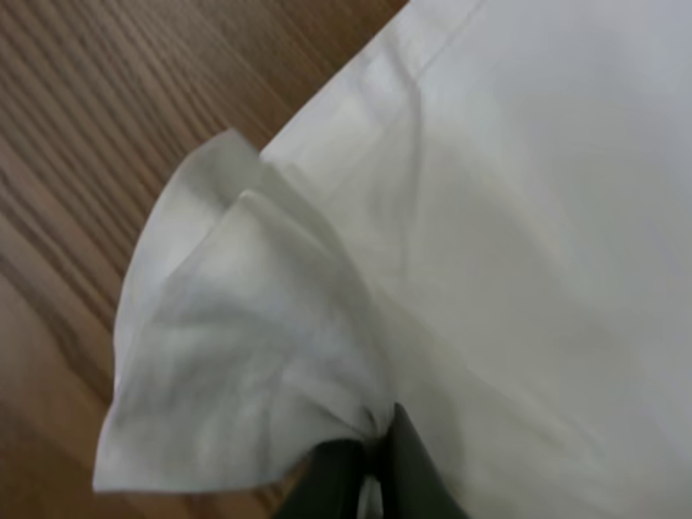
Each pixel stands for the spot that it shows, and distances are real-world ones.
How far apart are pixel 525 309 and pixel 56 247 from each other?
8.85 inches

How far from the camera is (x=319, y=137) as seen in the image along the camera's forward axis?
219 millimetres

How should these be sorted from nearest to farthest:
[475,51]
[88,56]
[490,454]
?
1. [88,56]
2. [475,51]
3. [490,454]

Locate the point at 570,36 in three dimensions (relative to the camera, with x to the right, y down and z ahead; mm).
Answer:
(116, -115, 234)

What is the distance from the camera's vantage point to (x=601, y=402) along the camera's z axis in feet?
0.861

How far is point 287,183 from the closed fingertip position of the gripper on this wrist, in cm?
14.5

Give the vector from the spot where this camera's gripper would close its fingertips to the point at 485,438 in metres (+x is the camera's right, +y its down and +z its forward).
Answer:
(0.071, 0.065, 0.157)

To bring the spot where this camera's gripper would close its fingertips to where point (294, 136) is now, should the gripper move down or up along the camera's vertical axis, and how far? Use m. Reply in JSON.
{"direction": "up", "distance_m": 0.090}

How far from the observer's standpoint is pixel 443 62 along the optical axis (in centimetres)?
22.5

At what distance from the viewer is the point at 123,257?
208 millimetres

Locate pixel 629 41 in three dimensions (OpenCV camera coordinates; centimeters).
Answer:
(15.2, -11.7, 24.0)

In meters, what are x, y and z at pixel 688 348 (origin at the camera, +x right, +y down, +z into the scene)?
(0.209, 0.054, 0.270)

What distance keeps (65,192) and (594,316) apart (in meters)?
0.269

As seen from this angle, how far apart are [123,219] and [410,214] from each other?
129 millimetres

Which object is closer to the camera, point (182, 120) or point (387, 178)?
point (182, 120)

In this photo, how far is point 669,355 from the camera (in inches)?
10.56

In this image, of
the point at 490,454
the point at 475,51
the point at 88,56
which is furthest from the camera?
the point at 490,454

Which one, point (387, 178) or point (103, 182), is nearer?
point (103, 182)

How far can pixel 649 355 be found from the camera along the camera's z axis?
0.266m

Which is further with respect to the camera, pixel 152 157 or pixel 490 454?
pixel 490 454

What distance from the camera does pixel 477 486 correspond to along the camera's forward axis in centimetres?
25.5

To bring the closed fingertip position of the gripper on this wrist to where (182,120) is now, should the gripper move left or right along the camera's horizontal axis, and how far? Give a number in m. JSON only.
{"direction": "left", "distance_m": 0.075}

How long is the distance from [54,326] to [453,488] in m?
0.212

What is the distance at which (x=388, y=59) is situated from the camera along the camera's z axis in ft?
0.719

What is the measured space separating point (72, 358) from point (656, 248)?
0.306m

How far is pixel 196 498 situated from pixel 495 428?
15.6 cm

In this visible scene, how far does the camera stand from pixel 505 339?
24.7cm
